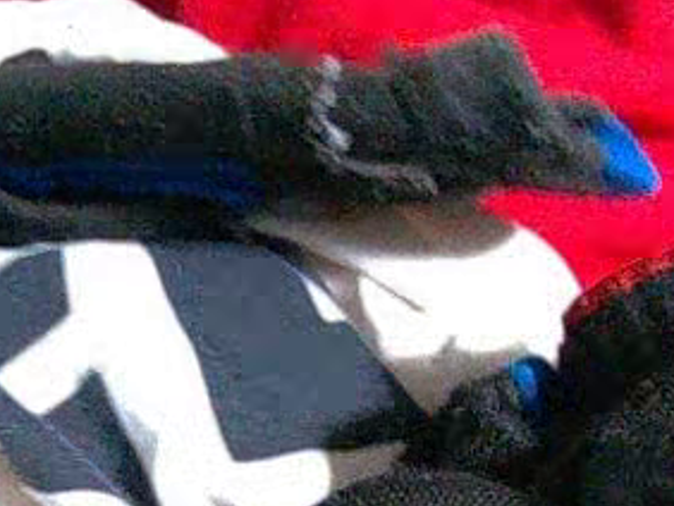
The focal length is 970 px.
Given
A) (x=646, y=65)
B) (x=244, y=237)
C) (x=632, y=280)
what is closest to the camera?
(x=632, y=280)

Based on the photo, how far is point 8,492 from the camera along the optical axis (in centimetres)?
12.0

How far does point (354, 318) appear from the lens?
0.475ft

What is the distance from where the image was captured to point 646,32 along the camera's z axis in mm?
216

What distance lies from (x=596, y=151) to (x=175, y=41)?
77mm

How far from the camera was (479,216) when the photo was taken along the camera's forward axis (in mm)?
153

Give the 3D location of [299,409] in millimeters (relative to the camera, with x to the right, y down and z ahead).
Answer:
(-5, 22, 132)

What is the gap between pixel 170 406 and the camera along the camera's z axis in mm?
128

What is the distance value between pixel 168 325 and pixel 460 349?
0.137 ft

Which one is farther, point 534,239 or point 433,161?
point 534,239

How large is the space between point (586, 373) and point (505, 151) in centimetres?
2.8

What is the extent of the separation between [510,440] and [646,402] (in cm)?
1.9

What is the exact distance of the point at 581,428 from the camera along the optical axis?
11.5 centimetres

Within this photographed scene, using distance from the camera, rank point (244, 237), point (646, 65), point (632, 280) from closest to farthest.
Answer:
point (632, 280)
point (244, 237)
point (646, 65)

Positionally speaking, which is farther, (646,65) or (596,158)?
(646,65)

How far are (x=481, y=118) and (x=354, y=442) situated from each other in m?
0.04

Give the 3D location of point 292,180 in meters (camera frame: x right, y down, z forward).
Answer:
(-0.006, -0.010, 0.133)

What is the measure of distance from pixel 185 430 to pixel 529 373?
46mm

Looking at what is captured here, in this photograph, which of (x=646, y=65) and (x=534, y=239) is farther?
(x=646, y=65)

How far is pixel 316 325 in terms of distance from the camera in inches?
5.59

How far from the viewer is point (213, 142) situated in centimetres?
13.2

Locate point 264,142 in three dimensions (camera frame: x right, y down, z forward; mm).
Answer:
(-10, -14, 129)

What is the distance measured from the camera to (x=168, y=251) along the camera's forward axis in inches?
5.71
